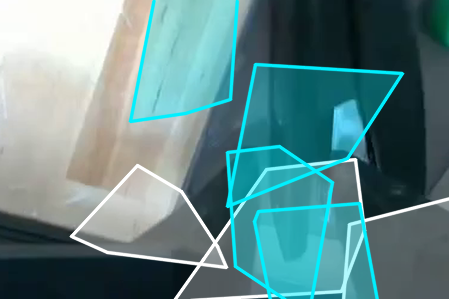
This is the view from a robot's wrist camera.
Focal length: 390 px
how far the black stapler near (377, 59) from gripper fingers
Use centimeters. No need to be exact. 4 centimetres.
